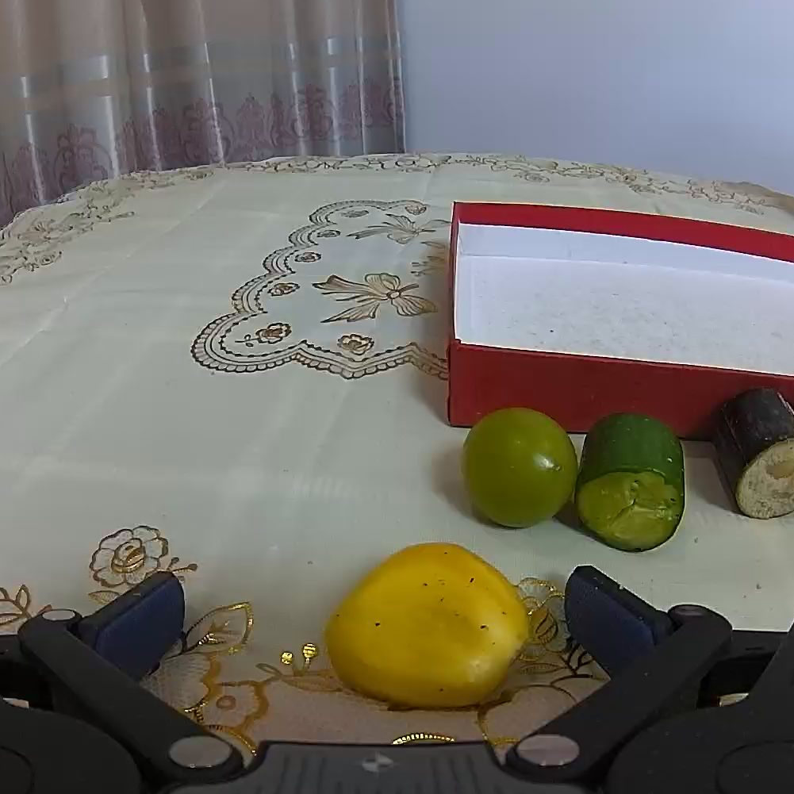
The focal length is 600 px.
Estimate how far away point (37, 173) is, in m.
0.751
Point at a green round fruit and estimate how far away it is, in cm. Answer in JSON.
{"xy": [518, 465], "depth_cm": 15.9}
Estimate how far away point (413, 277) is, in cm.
33.5
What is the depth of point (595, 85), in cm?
102.8
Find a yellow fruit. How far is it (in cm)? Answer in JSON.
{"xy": [429, 626], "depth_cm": 12.4}
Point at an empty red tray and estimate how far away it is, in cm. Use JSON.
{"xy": [580, 400], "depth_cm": 20.1}
